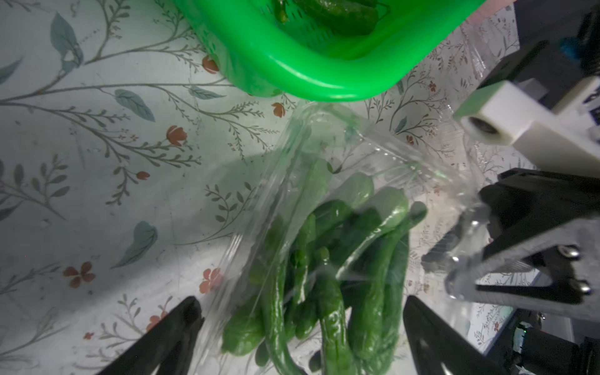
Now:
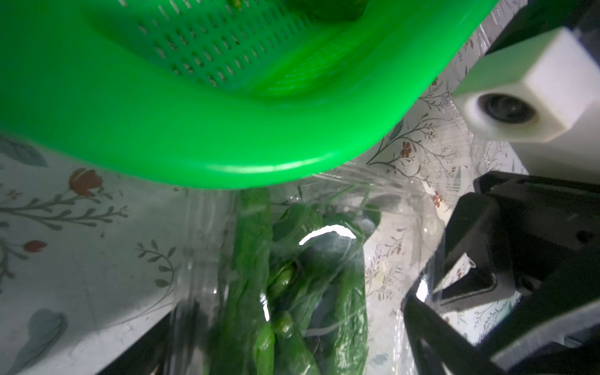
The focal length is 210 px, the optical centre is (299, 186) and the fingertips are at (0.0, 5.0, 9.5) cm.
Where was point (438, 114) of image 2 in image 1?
[437, 115]
